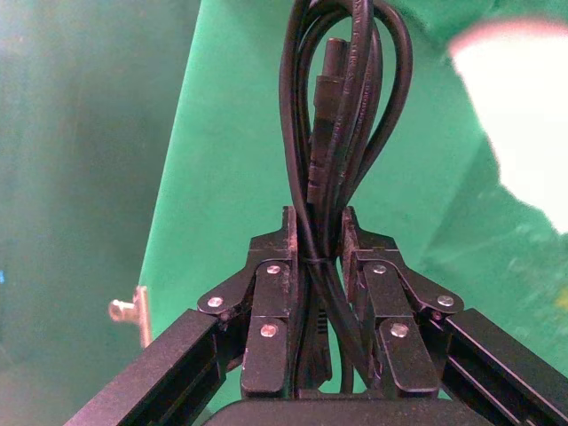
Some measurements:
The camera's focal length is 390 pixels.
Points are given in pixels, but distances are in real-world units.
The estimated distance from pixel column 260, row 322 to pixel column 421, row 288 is 49 mm.
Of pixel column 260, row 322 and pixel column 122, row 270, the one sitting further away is pixel column 122, row 270.
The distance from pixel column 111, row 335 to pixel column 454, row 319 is 532 mm.
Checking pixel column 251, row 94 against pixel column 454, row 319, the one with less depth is pixel column 454, row 319.
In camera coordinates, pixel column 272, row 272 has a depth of 118 mm.
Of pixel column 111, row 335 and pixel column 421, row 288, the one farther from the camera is pixel column 111, row 335.
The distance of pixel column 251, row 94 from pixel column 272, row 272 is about 240 mm.
